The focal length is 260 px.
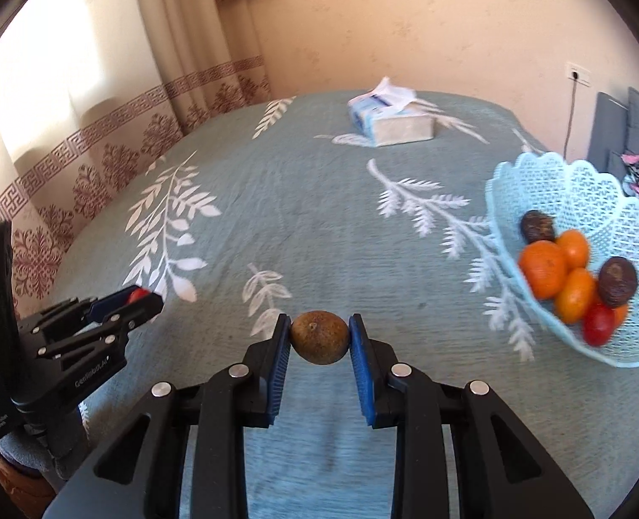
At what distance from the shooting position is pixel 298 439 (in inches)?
4.77

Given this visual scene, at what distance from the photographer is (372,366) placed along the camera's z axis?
0.269ft

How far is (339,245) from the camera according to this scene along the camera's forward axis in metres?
0.221

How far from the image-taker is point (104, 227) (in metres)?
0.324

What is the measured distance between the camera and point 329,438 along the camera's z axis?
120 mm

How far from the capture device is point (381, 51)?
792mm

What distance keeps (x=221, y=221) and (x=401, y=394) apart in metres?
0.264

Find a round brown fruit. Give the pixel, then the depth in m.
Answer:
[318,338], 0.108 m

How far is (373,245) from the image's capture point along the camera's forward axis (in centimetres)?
21.4

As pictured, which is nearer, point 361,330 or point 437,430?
point 437,430

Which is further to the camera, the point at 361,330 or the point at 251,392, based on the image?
the point at 361,330

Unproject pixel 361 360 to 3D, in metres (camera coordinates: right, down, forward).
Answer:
(0.015, 0.037, 0.089)

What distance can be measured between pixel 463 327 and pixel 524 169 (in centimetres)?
16.9

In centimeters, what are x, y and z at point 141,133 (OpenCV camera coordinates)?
(-45.4, -32.2, 48.7)

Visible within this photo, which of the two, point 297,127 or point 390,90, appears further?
point 297,127

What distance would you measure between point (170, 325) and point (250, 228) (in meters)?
0.125

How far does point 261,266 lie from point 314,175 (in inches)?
5.60

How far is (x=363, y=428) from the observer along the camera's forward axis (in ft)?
0.396
